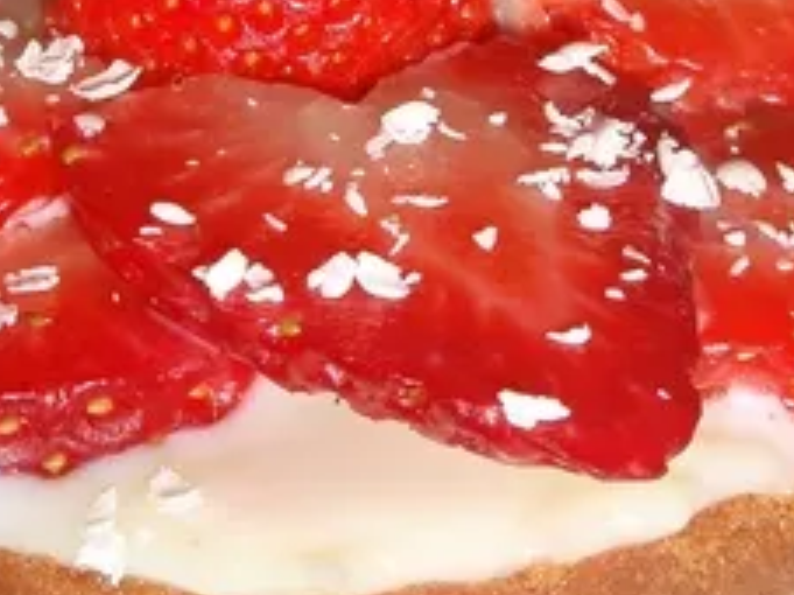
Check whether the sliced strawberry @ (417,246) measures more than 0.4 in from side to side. yes
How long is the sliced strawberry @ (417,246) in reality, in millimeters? 44 mm
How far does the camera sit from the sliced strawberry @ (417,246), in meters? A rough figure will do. 0.27 m
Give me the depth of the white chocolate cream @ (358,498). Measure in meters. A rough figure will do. 0.28 m
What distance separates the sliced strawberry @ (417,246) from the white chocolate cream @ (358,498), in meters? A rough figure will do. 0.02 m
